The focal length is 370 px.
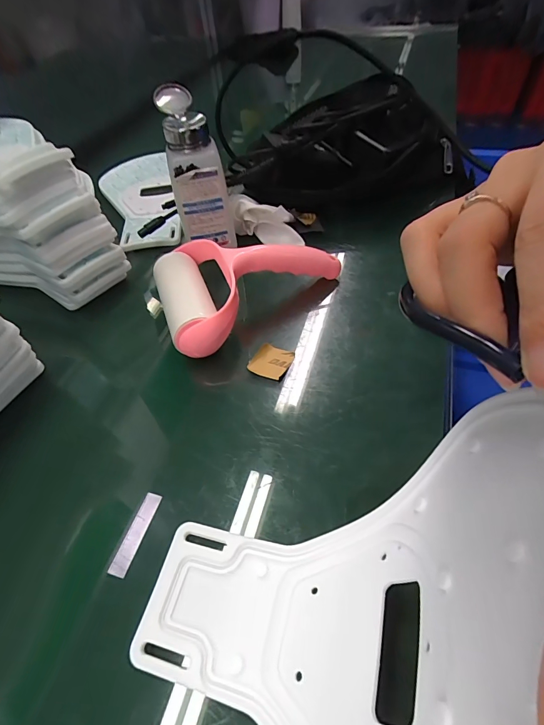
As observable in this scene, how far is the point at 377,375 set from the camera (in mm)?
295

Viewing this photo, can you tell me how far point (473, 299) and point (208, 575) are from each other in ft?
0.651

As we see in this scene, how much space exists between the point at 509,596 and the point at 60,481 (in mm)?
872

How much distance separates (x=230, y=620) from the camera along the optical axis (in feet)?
0.650

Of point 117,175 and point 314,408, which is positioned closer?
point 314,408

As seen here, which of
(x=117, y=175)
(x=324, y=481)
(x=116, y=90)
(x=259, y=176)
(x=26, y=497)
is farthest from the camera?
(x=116, y=90)

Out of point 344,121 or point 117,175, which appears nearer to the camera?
point 344,121

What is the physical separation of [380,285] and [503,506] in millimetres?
268

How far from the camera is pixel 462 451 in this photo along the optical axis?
169mm

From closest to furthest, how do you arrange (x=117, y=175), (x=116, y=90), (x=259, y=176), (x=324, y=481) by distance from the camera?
(x=324, y=481) < (x=259, y=176) < (x=117, y=175) < (x=116, y=90)

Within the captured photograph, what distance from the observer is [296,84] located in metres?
1.087

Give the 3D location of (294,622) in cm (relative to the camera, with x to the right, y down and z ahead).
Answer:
(1.2, 13.6, 19.2)

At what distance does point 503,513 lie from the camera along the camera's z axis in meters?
0.126

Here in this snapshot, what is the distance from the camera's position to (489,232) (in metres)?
0.120

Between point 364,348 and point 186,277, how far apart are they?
0.168 metres

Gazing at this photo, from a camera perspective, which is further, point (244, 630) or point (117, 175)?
point (117, 175)

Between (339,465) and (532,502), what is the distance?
14.7 cm

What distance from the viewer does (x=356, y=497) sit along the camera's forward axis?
0.239m

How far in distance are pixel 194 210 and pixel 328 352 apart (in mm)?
195

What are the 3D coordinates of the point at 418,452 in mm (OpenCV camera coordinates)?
(101, 62, 254)

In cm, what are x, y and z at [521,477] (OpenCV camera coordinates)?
(8.3, 3.8, 12.3)

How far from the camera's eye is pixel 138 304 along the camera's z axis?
1.384 ft

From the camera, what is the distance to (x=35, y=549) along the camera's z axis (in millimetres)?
731
